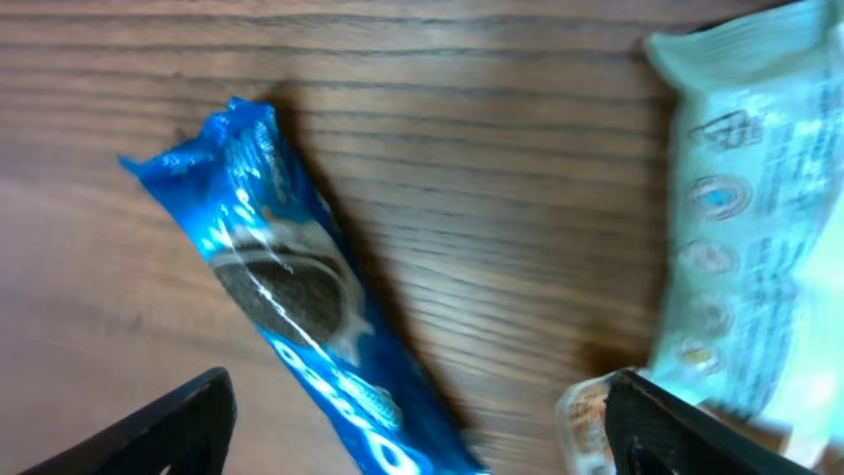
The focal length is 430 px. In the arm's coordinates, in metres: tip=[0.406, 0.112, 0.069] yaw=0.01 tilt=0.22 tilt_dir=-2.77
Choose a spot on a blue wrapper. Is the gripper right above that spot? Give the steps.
Blue wrapper: at (230, 182)
Spot straight below the gripper: (460, 233)
Error right in the picture ≈ -0.070 m
Error up in the picture ≈ 0.027 m
Picture right, in the arm's axes = (cos(yaw), sin(yaw)) = (cos(0.01), sin(0.01)) = (1.000, 0.010)
Picture up, in the arm's axes = (-sin(yaw), cos(yaw)) = (-0.010, 1.000)
Move = error right · picture right + error up · picture up = -0.070 · (1.000, 0.010) + 0.027 · (-0.010, 1.000) = (-0.070, 0.026) m
Target = tip + move = (0.406, 0.112) + (-0.070, 0.026) = (0.336, 0.138) m
Distance to move = √((-0.070)² + 0.026²) = 0.075 m
Lined up (within 0.02 m)? 0.075 ≥ 0.02, so no
